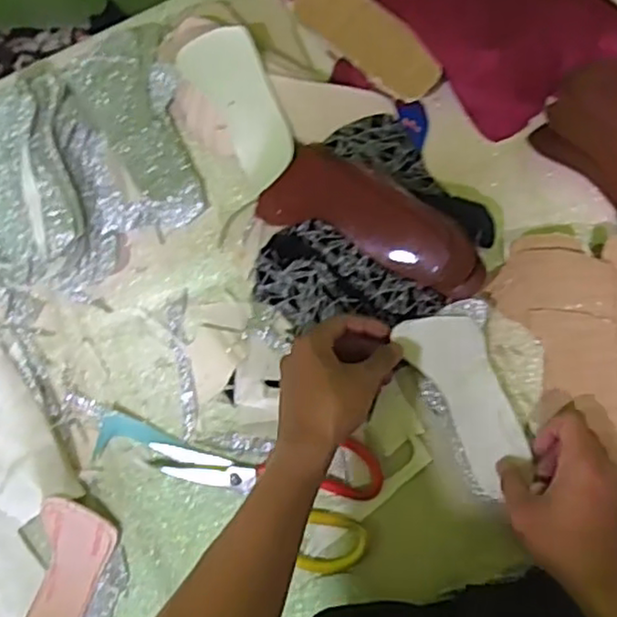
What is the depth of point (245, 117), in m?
0.59
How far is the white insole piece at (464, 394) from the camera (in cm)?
56.4
